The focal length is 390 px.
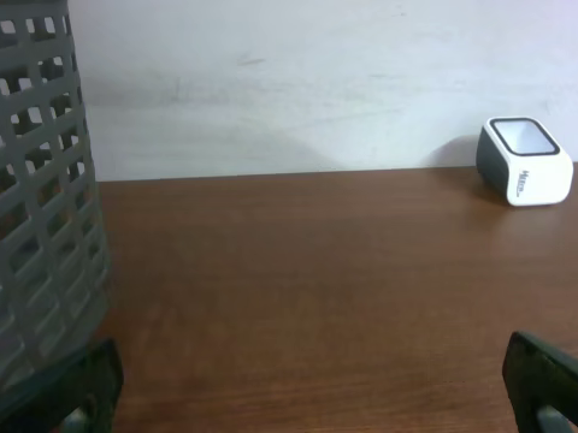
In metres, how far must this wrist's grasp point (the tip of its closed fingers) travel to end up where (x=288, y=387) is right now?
0.21

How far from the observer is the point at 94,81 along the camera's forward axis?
56.6 cm

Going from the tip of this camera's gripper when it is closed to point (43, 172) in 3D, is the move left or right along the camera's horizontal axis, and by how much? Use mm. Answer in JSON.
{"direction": "left", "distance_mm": 156}

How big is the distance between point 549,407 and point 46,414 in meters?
0.10

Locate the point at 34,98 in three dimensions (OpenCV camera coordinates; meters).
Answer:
(-0.151, -0.070, 0.241)

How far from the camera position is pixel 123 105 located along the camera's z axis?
1.907ft

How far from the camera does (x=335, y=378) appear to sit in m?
0.29

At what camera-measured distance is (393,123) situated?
1.960 feet

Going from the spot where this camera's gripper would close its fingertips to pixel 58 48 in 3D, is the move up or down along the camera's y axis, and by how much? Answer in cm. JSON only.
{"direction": "up", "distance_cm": 14.3}

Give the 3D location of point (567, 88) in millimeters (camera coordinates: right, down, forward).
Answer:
(431, -199, 572)

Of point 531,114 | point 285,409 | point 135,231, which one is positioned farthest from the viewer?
point 531,114

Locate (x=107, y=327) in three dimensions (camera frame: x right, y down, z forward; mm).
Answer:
(-156, 96, 346)

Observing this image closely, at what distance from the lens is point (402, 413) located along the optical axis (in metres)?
0.26

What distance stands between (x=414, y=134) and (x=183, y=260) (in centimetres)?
40.0

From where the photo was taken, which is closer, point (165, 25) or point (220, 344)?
point (220, 344)

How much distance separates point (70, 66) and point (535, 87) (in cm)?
61.1

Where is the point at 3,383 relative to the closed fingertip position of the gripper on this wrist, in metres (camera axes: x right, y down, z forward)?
(-0.165, 0.060, 0.133)

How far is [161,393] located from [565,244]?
43.6 centimetres

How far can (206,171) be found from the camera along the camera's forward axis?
0.63 m

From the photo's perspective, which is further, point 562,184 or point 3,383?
point 562,184

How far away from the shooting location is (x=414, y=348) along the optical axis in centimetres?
30.6

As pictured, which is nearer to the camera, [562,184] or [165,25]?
[562,184]

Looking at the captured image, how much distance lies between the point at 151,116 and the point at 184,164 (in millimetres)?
85

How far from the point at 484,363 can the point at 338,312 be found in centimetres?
12.4

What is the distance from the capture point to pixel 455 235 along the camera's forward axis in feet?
1.47

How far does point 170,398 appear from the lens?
28.2 cm

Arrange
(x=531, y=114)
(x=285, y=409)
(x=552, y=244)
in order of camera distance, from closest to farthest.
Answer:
(x=285, y=409) < (x=552, y=244) < (x=531, y=114)
